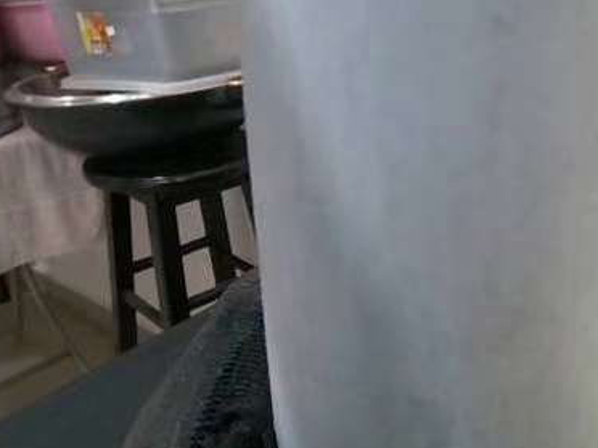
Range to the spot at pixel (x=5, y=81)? 1.019m
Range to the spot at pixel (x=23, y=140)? 0.999m
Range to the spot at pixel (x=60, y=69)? 0.984m
